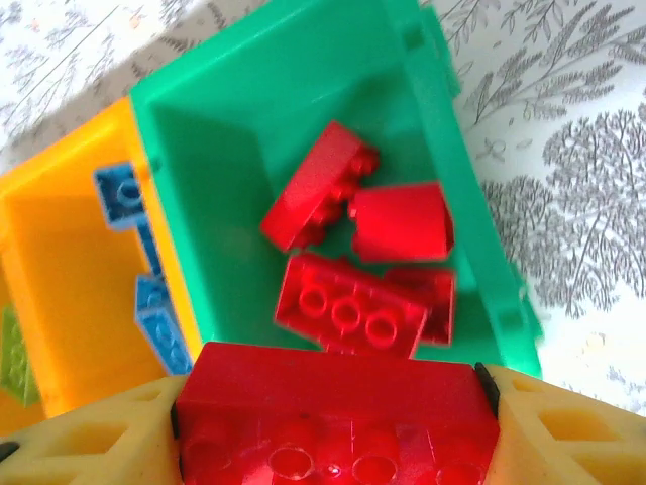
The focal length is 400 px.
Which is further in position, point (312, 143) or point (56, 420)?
point (312, 143)

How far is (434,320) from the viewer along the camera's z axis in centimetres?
17.4

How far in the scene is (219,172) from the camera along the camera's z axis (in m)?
0.187

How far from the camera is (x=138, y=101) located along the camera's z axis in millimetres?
163

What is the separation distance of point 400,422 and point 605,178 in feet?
0.497

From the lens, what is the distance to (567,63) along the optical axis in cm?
16.6

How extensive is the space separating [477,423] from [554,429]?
15 mm

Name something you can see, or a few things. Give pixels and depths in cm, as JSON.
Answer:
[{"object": "red lego", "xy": [333, 419], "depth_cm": 7.7}]

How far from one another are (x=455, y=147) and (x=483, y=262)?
3.6cm

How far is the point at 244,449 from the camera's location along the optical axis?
8.0 cm

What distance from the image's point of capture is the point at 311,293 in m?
0.175

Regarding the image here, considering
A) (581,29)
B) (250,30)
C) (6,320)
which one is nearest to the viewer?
(250,30)

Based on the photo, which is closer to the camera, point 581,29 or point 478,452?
point 478,452

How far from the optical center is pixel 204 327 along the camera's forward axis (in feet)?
0.530

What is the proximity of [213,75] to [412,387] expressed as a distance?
0.444 ft

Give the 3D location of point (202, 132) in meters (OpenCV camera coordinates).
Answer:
(-0.057, -0.051, 0.182)

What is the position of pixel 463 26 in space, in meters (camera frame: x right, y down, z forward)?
(0.064, -0.100, 0.181)

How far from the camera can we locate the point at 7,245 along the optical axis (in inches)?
8.53
